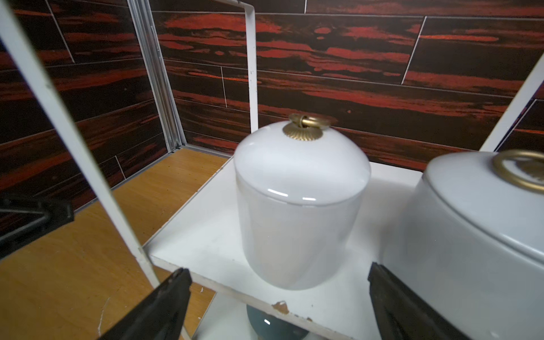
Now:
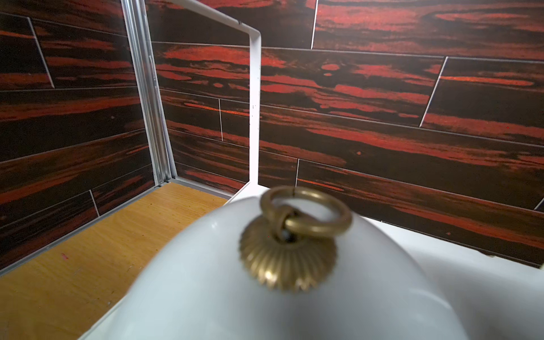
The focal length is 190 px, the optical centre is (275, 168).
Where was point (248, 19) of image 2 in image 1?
out of view
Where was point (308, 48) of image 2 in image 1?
[302, 13]
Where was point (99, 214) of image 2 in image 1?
[125, 177]
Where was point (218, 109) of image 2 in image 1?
[220, 76]
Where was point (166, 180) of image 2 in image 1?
[177, 147]
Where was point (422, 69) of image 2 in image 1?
[404, 29]
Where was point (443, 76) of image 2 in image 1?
[422, 36]
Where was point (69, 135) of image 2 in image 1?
[93, 106]
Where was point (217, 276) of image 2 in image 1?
moved
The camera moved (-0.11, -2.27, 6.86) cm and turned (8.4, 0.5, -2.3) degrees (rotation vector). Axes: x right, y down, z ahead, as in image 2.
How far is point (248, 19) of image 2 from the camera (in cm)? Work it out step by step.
In image 1: out of view, so can't triangulate
Depth by eye ~ 38.8 cm
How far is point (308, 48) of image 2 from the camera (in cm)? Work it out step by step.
In image 1: (302, 13)
Lens distortion: small, but non-square pixels can throw off triangulation
Depth by eye ~ 36.8 cm
